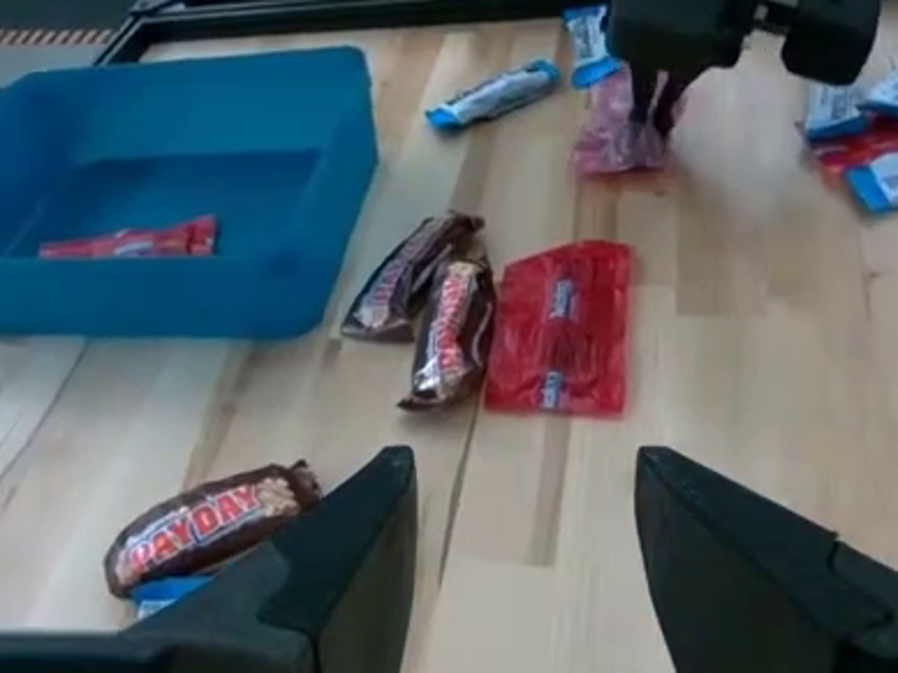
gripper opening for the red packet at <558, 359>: 62 millimetres
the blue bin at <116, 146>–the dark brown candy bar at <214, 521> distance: 346 millimetres
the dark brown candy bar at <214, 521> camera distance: 303 millimetres
